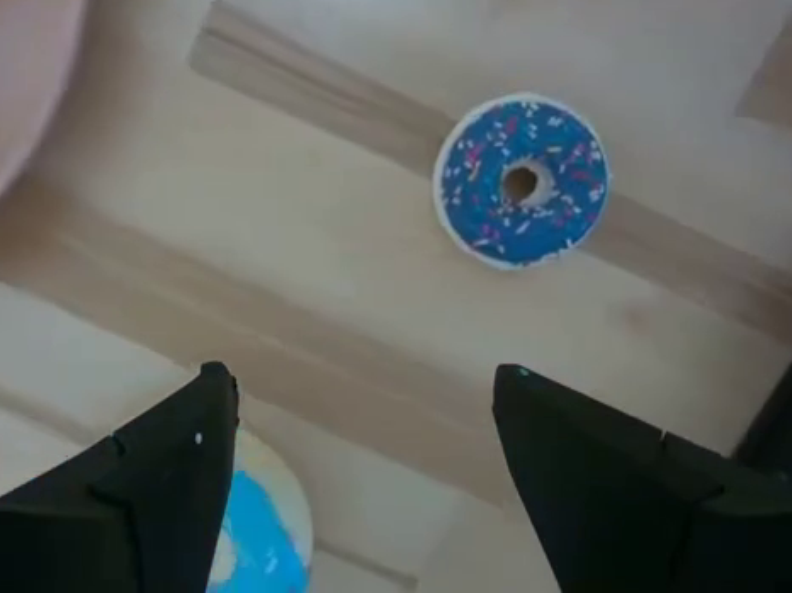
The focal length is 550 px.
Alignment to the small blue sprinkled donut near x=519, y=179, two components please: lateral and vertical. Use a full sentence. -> The lateral and vertical move bringing the gripper in line with the small blue sprinkled donut near x=519, y=179 is 0.046 m to the right and 0.031 m up.
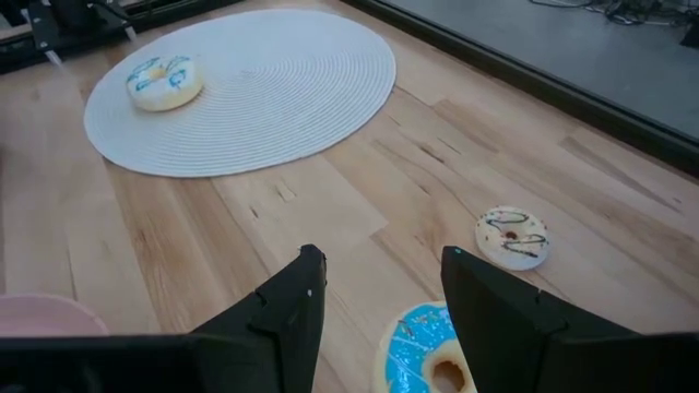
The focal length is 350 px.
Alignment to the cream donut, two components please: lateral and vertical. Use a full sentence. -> The lateral and vertical move bringing the gripper in line with the cream donut is 0.215 m to the left and 0.041 m up.
